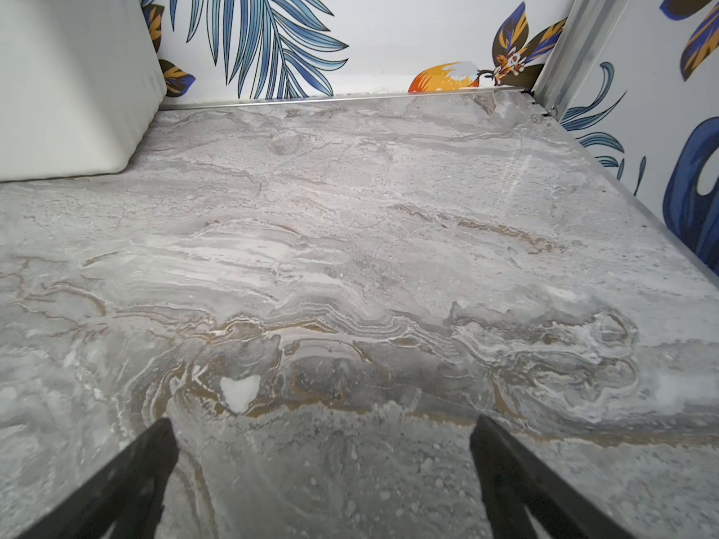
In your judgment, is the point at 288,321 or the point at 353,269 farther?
the point at 353,269

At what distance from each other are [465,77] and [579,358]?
0.36 metres

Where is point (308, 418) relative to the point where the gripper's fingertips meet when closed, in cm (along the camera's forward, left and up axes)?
(5.3, 1.6, -2.0)

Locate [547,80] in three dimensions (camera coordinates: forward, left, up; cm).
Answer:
(40.4, -23.3, 22.3)

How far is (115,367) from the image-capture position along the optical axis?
0.15m

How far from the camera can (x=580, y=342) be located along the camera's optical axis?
7.35 inches

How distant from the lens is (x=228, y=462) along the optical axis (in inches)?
5.26

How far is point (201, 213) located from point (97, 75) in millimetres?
126

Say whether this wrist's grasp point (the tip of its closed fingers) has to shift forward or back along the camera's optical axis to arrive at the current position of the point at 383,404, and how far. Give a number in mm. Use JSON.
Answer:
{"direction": "forward", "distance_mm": 60}

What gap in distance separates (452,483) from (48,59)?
0.33m

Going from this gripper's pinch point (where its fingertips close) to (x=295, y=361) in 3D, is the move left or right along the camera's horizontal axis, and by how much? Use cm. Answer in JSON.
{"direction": "left", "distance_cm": 2.6}

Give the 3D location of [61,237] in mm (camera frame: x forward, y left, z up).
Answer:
(203, 225, 22)

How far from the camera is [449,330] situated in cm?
18.4

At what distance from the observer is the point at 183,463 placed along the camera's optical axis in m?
0.13

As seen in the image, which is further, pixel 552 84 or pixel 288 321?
pixel 552 84

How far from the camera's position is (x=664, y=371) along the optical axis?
0.592ft

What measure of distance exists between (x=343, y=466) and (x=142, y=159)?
297 mm

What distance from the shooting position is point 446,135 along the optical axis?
316 millimetres

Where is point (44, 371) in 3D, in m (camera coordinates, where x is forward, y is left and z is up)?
(0.148, 0.174, -0.053)

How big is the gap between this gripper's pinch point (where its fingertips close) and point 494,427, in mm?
51

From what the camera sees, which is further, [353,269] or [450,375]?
[353,269]

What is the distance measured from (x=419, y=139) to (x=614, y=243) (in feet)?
0.58

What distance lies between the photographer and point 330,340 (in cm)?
17.4

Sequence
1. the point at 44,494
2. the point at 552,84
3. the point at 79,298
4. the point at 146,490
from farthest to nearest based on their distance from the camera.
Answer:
the point at 552,84 > the point at 79,298 > the point at 44,494 > the point at 146,490

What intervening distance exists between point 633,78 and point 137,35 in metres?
0.50

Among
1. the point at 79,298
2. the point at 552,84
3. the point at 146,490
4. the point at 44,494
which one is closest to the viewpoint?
the point at 146,490

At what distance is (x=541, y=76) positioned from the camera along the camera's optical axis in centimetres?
40.8
